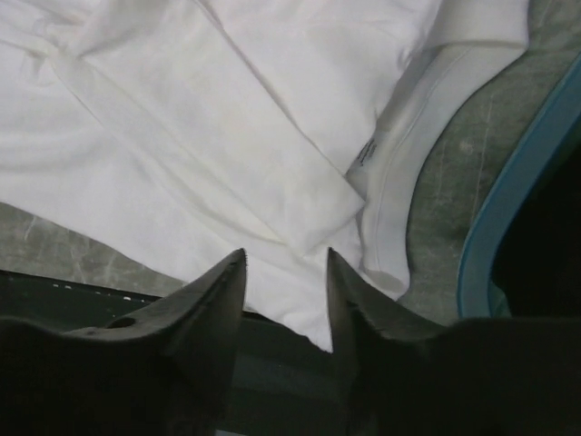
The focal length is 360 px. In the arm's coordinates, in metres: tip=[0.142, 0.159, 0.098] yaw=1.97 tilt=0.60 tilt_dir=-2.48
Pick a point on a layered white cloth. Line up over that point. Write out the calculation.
Layered white cloth: at (184, 132)
Going straight down, the gripper lands at: (315, 204)
Error right in the picture ≈ -0.086 m
Error up in the picture ≈ 0.045 m
Picture right, in the arm's axes = (cos(yaw), sin(yaw)) = (cos(1.97), sin(1.97)) = (-0.389, 0.921)
Picture up, in the arm's axes = (-sin(yaw), cos(yaw)) = (-0.921, -0.389)
Move = error right * picture right + error up * picture up = -0.086 * (-0.389, 0.921) + 0.045 * (-0.921, -0.389) = (-0.008, -0.097) m
Target = tip + move = (0.142, 0.159) + (-0.008, -0.097) = (0.134, 0.062) m
Distance to move = sqrt((-0.008)^2 + (-0.097)^2) = 0.097 m
Already lined up (within 0.02 m)? 0.097 >= 0.02, so no
